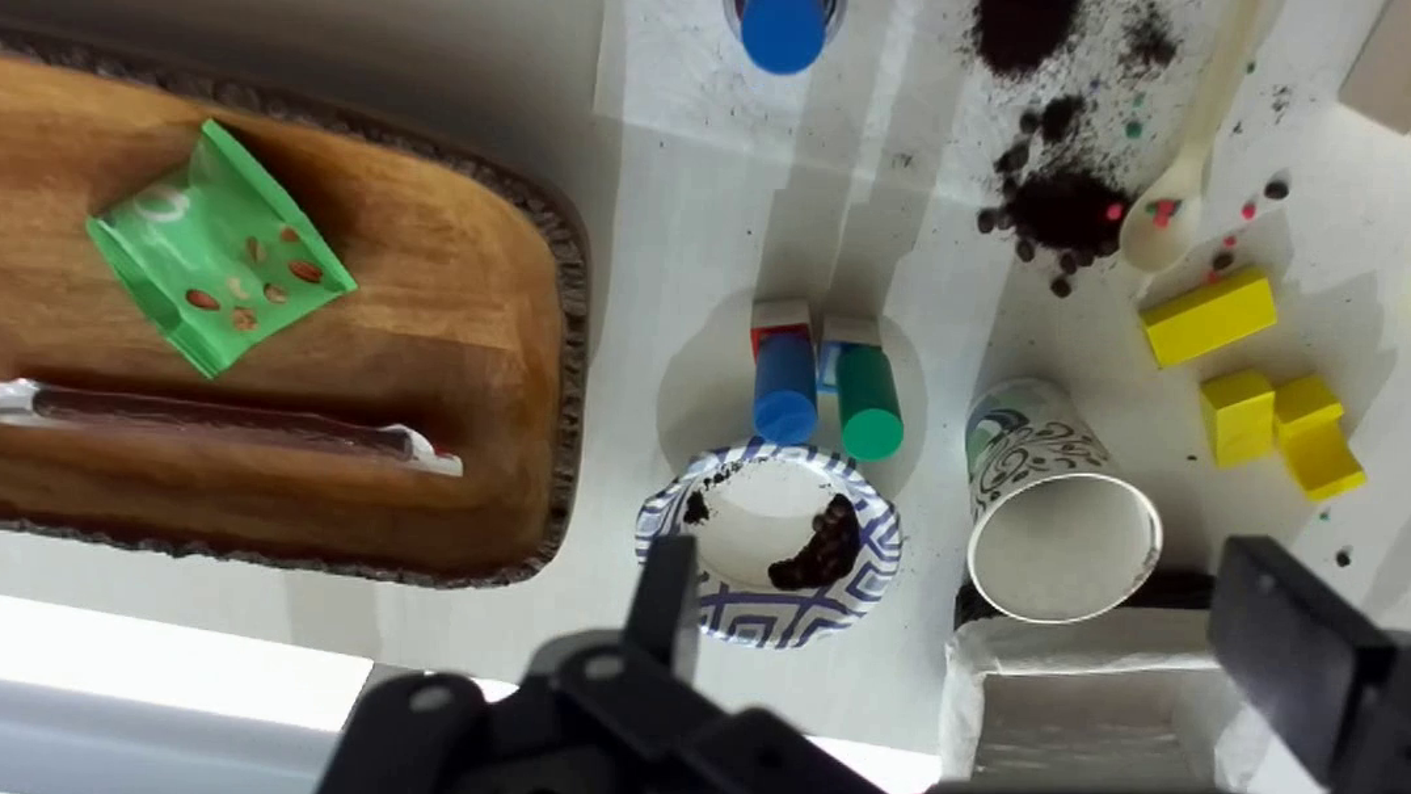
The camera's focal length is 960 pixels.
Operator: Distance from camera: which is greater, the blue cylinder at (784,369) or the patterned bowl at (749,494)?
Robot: the patterned bowl
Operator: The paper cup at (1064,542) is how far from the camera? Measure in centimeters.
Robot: ~46.8 cm
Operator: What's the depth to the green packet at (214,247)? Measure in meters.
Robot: ~0.445 m
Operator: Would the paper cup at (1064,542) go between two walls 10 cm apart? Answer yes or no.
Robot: yes
